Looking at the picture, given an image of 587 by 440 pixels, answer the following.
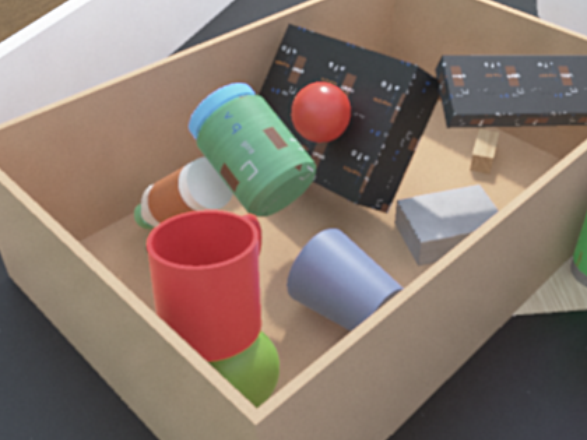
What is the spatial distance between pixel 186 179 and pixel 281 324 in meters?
0.167

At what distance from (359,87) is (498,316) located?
0.278 metres

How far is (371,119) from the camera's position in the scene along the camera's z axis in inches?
28.77

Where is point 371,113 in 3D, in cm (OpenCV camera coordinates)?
(8.2, -11.2, 73.2)

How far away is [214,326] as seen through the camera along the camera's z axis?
53.5cm

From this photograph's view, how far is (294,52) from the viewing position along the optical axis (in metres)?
0.816

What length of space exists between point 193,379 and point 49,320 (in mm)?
297

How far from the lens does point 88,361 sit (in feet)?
2.179

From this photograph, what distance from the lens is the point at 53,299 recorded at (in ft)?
2.140

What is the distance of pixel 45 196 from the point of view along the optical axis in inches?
28.50

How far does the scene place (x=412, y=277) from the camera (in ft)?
2.404

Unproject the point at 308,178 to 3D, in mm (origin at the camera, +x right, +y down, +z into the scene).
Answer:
(14, -39, 653)

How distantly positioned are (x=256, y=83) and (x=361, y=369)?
0.463m

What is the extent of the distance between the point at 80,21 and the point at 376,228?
17.91 inches

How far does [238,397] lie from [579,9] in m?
0.684

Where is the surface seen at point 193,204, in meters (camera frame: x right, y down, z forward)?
(-0.094, -0.015, 0.675)

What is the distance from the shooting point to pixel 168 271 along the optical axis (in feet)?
1.690

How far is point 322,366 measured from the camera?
0.447 metres
